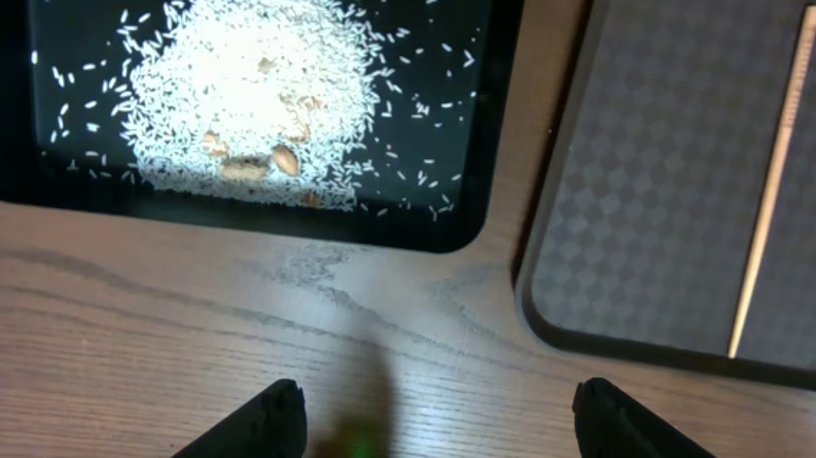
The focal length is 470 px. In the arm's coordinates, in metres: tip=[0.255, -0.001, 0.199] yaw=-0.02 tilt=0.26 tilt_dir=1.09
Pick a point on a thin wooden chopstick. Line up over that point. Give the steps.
Thin wooden chopstick: at (812, 15)
Going straight down, the gripper lands at: (398, 219)
Error right in the image ≈ 0.261 m
Error up in the image ≈ 0.130 m
Image right, in the arm's axes = (cos(yaw), sin(yaw)) = (cos(-0.02), sin(-0.02)) = (1.000, -0.020)
Image up, in the arm's axes = (-sin(yaw), cos(yaw)) = (0.020, 1.000)
Move = error right · image right + error up · image up = 0.261 · (1.000, -0.020) + 0.130 · (0.020, 1.000) = (0.264, 0.125) m
Goal = tip + move = (0.255, -0.001) + (0.264, 0.125) = (0.519, 0.124) m
Distance to move = √(0.264² + 0.125²) = 0.292 m
Lined up before moving (within 0.02 m)? 0.292 ≥ 0.02, so no
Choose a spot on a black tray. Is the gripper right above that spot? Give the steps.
Black tray: at (23, 175)
Going straight down, the gripper lands at: (398, 219)
Error right in the image ≈ -0.208 m
Error up in the image ≈ 0.028 m
Image right, in the arm's axes = (cos(yaw), sin(yaw)) = (cos(-0.02), sin(-0.02)) = (1.000, -0.020)
Image up, in the arm's axes = (-sin(yaw), cos(yaw)) = (0.020, 1.000)
Move = error right · image right + error up · image up = -0.208 · (1.000, -0.020) + 0.028 · (0.020, 1.000) = (-0.207, 0.032) m
Goal = tip + move = (0.255, -0.001) + (-0.207, 0.032) = (0.048, 0.031) m
Distance to move = √((-0.207)² + 0.032²) = 0.209 m
Lined up (within 0.02 m)? 0.209 ≥ 0.02, so no
